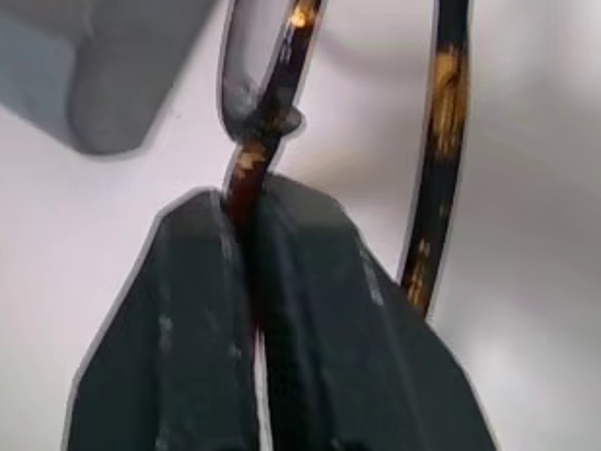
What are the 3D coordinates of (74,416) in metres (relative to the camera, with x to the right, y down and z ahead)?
(-0.019, 0.016, 0.063)

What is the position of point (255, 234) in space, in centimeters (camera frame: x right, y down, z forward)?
(-0.5, 0.1, 8.4)

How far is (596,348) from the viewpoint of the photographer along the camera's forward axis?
12.3 centimetres

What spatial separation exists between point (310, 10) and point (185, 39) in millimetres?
65

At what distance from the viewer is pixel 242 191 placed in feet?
0.29

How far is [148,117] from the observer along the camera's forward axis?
6.05 inches

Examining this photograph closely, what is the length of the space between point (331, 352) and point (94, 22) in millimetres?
95

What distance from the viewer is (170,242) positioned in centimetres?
7.7

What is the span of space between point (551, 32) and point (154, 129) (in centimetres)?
7.6

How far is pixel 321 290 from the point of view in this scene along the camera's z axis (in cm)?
7.1

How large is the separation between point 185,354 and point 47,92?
0.315 feet

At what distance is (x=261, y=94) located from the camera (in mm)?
97

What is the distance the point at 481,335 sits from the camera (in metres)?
0.13

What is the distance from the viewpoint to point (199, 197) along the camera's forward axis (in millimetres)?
87

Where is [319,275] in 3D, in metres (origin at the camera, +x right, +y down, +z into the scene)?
(0.002, 0.004, 0.072)

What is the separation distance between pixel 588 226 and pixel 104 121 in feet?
0.28

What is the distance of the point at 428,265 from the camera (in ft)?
0.38

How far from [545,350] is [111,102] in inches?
3.43
